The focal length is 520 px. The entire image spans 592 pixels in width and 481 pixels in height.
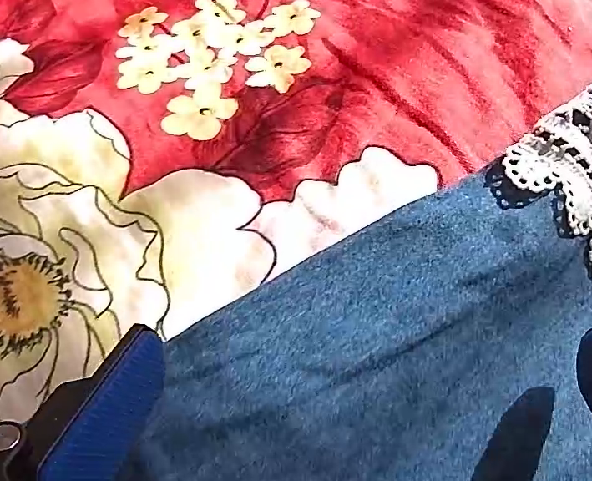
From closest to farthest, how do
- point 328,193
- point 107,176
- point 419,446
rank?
point 419,446 < point 328,193 < point 107,176

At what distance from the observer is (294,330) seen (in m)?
0.127

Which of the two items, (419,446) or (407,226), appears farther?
(407,226)

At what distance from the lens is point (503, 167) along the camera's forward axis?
0.450 ft

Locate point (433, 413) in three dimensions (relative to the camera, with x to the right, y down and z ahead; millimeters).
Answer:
(32, 42, 115)

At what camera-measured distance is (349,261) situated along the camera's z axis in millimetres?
134

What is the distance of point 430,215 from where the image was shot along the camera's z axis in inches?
5.37

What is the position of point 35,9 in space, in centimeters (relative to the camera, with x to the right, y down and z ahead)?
(-15.4, -12.6, 24.6)

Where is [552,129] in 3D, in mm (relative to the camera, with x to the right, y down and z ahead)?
(74, -32, 134)

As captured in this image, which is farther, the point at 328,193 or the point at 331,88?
the point at 331,88

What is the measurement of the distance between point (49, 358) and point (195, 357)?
0.058 meters

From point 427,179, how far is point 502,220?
3.2 cm

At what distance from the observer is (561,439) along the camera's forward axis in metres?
0.109

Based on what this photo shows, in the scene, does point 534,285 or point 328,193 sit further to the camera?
point 328,193

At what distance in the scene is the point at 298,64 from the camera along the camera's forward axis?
199 mm

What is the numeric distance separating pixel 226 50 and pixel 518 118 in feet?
0.412

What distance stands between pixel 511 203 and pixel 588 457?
0.240ft

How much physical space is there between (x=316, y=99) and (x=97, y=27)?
0.131m

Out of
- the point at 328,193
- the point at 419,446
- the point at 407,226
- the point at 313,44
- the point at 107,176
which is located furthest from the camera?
the point at 313,44

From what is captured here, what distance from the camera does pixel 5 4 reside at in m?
0.255

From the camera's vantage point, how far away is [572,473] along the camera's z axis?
0.106 m

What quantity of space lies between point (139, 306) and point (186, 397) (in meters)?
0.041

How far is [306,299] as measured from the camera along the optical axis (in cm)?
13.1
